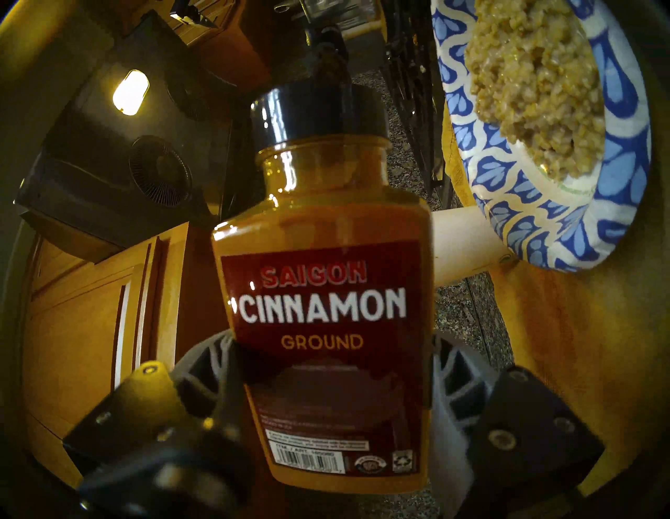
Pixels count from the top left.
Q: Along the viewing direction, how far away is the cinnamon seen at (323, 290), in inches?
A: It's about 3.2 inches away.
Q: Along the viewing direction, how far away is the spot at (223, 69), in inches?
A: It's about 38.3 inches away.
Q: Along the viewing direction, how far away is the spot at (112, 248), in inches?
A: It's about 19.0 inches away.
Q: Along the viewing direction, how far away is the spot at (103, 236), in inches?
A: It's about 18.0 inches away.
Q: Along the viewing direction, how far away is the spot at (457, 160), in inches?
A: It's about 13.2 inches away.
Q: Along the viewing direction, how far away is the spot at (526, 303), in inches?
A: It's about 8.4 inches away.
